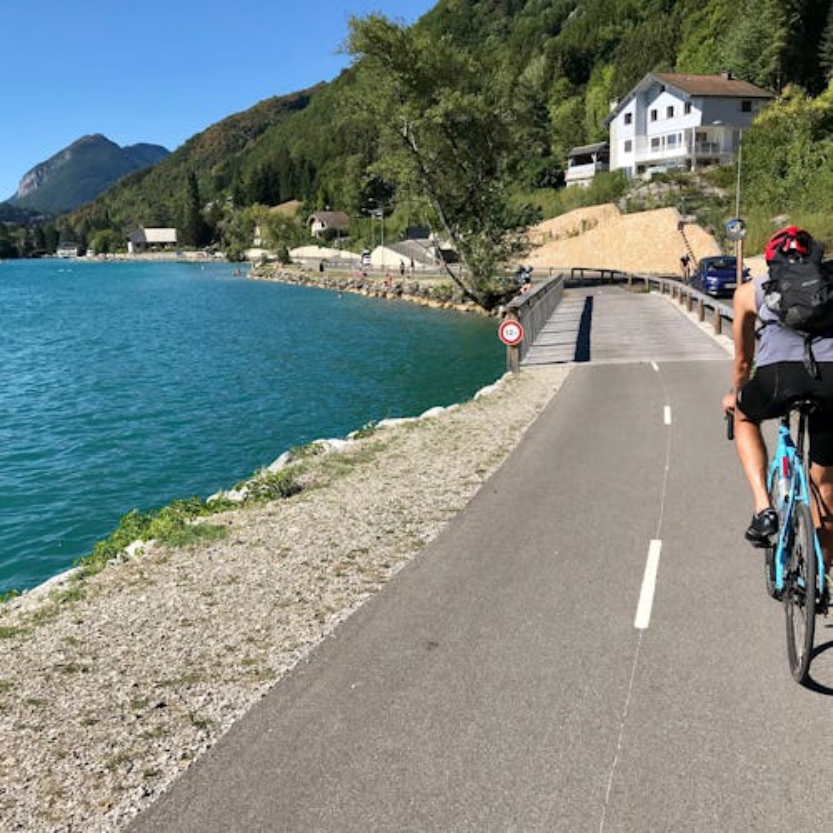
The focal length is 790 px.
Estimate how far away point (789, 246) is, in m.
4.824
